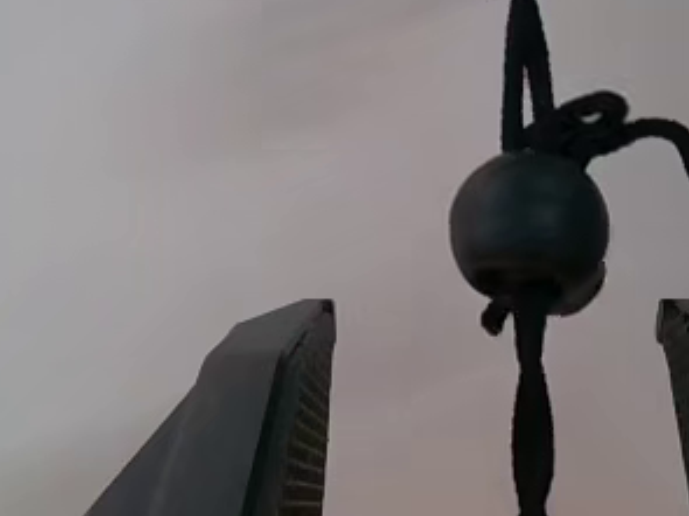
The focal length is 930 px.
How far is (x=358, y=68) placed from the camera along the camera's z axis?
19.1cm

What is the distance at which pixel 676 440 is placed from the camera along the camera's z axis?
0.105m

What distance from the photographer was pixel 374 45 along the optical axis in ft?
0.635

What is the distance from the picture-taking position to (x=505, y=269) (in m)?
0.105

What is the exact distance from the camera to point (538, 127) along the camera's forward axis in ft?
0.392

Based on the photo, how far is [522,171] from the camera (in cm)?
11.0

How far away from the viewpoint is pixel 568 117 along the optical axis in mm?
119

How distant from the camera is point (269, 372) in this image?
7.7 centimetres

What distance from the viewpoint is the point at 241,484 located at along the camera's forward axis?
66 mm
